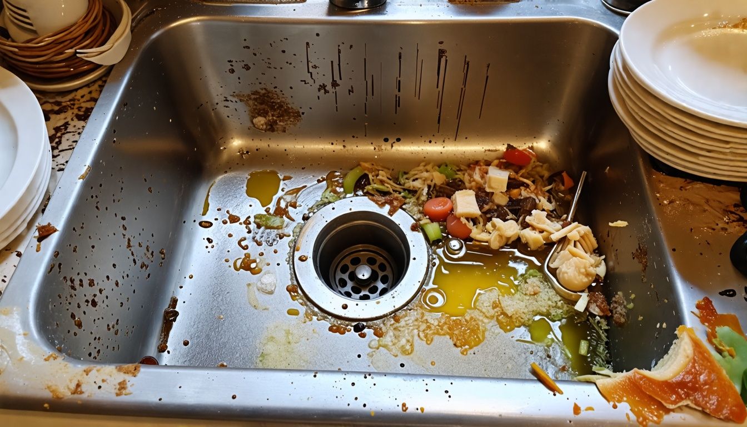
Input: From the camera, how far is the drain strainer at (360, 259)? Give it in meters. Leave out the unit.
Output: 0.541
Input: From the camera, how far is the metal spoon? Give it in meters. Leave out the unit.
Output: 0.498
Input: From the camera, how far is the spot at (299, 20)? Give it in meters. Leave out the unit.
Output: 0.499
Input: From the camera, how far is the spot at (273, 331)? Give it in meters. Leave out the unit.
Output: 0.471
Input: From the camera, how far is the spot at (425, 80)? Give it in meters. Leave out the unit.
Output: 0.532
